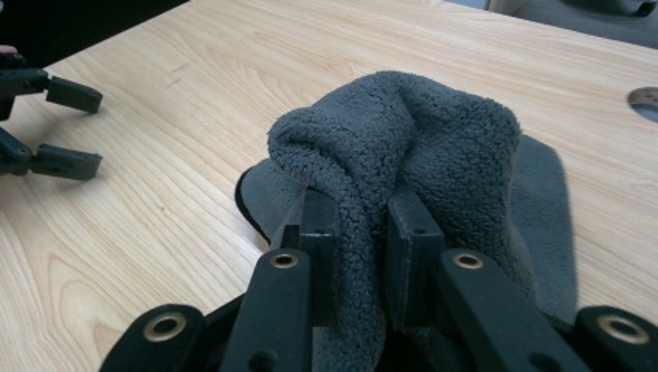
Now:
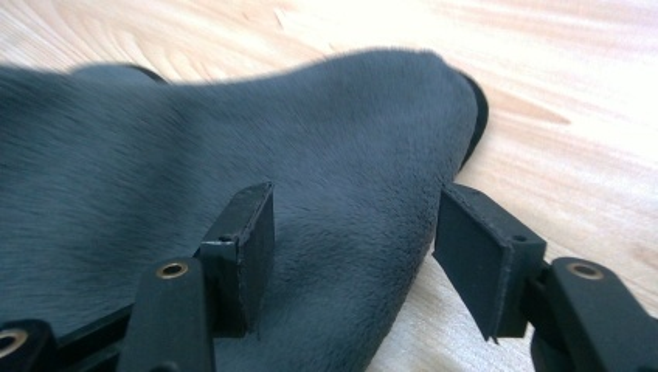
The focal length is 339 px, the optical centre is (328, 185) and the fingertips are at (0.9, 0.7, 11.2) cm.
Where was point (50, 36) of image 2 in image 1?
[203, 66]
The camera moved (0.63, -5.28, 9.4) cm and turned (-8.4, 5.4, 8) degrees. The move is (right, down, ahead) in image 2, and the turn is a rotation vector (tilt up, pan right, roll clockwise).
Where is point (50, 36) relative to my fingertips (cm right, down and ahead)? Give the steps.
In image 1: (203, 66)
Lens distortion: small
Corrected for the turn = (203, 66) rotated by (8.4, -5.4, -8) degrees = (135, 24)
Parallax in x = 135 - 50 = 85 px
Pixels from centre = 135 - 328 = -193 px
Depth = (focal length · move right - pixels from centre · move ahead) / parallax = (339 · 0.63 - (-193) · 9.4) / 85 = (213.57 - (-1814.2)) / 85 = 2027.77 / 85 = 23.9 cm
Right of the camera ≈ -19.8 cm
Down from the camera ≈ -10.6 cm
From the fingertips = (right, down, depth) - fingertips = (-19.8, -10.6, 23.9) - (0.9, 0.7, 11.2) = (-20.7, -11.3, 12.7) cm
Would closing now pinch that exact spot? no
